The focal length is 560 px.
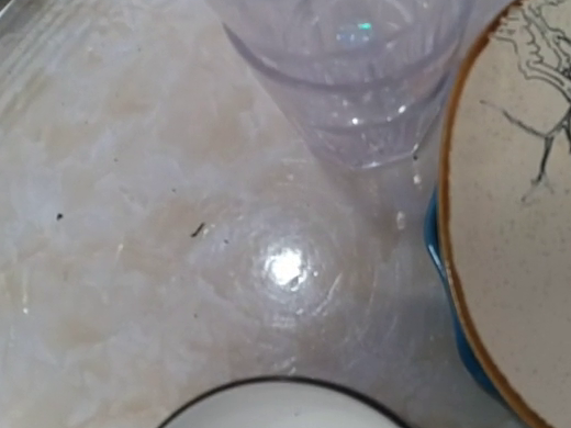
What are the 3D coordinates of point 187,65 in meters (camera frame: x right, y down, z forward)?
(-0.051, -0.076, 0.281)

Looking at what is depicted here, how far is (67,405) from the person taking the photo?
0.243m

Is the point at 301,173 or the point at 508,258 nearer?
the point at 508,258

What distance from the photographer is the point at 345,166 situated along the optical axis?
0.248m

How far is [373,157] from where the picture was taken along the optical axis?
0.763ft

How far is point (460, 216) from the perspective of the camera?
171mm

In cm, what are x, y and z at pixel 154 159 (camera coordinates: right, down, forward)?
(-6.4, -2.6, 26.9)

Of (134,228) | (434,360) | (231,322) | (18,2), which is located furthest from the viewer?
(18,2)

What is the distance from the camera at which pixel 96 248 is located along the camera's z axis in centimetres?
26.2

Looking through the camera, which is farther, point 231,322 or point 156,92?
point 156,92

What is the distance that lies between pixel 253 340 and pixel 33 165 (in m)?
0.152

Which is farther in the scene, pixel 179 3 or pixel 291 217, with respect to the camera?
pixel 179 3

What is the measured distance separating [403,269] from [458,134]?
7.2 cm

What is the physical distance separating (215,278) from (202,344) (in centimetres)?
2.9

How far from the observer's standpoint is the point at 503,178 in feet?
0.591

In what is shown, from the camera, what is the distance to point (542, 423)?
0.471 feet

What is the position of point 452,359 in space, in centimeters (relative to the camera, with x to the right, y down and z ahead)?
(6.7, 5.9, 21.6)

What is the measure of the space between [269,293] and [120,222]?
82mm

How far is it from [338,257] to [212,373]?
7.3 centimetres

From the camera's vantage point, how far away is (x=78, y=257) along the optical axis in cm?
26.3

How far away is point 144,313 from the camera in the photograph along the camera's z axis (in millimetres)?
248

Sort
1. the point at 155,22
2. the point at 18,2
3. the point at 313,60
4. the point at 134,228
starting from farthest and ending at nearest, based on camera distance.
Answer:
the point at 18,2, the point at 155,22, the point at 134,228, the point at 313,60

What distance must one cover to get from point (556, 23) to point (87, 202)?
22.5 cm
